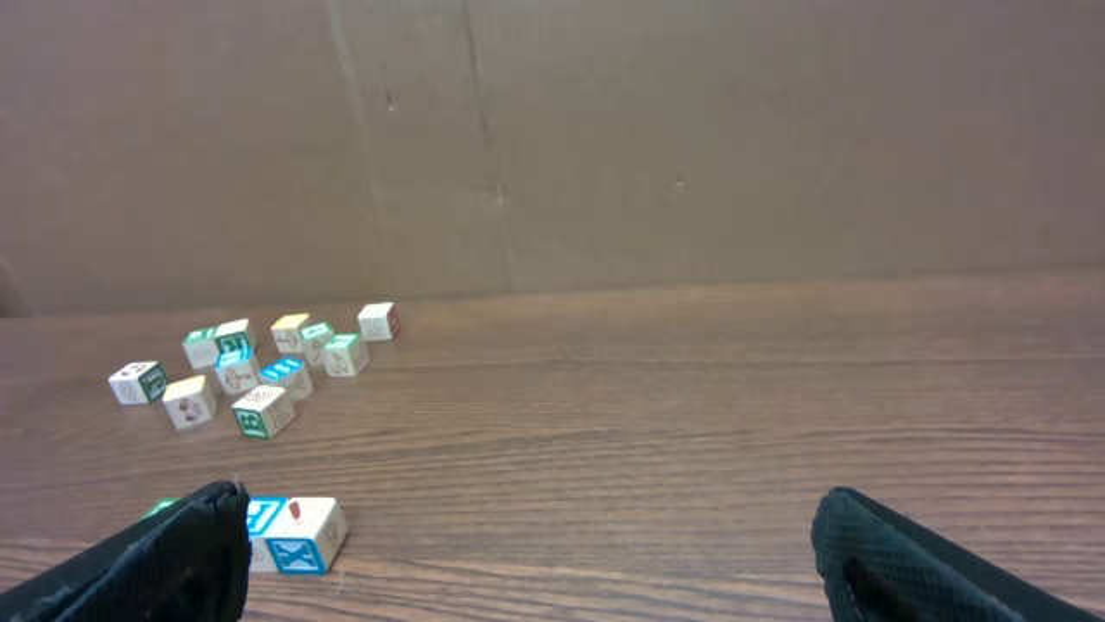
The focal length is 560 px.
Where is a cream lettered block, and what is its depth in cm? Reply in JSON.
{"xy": [140, 380], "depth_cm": 52.0}
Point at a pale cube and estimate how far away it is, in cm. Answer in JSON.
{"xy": [263, 408], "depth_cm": 44.0}
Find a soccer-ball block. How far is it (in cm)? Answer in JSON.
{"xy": [347, 353], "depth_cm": 51.7}
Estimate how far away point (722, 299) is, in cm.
58.0
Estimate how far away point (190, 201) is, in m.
0.700
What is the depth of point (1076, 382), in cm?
39.2
